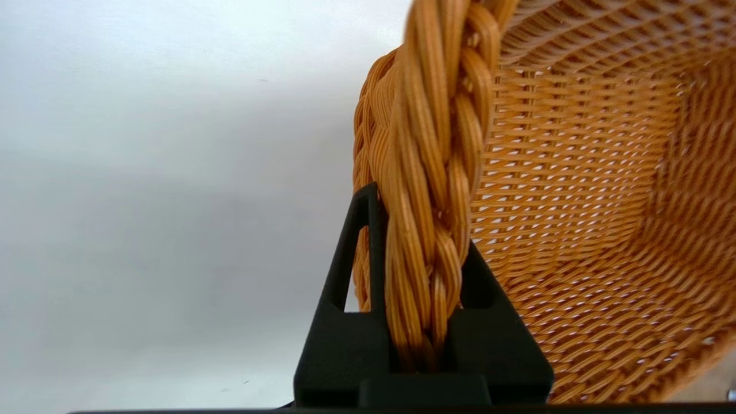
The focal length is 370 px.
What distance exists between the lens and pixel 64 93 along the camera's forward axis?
0.679ft

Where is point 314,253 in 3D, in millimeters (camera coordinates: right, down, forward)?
(-48, 33, 301)

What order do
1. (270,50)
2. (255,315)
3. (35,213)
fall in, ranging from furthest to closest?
1. (255,315)
2. (270,50)
3. (35,213)

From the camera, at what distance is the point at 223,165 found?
0.838 ft

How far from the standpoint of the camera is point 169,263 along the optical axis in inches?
9.80

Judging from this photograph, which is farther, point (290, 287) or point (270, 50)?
point (290, 287)

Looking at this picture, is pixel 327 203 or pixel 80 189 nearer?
pixel 80 189

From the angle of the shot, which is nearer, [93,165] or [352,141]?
[93,165]

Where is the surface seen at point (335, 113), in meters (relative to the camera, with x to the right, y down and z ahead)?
(-0.030, -0.077, 0.289)

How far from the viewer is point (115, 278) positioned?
0.768 ft

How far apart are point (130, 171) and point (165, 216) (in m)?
0.035

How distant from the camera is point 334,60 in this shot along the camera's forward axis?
0.282 m

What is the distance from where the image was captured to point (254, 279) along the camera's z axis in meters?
0.280

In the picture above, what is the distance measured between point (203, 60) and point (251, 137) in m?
0.056

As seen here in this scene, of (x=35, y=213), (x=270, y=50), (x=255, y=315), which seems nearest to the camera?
(x=35, y=213)

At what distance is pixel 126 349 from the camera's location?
0.245 m

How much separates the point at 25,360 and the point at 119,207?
0.104 metres

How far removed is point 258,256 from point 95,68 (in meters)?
0.153

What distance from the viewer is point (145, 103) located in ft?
0.743

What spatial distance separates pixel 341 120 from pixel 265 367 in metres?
0.206

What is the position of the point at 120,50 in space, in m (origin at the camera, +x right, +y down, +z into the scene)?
(-0.149, -0.095, 0.216)

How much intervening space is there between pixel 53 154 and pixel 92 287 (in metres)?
0.082

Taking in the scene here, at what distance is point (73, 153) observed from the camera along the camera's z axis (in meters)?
0.214
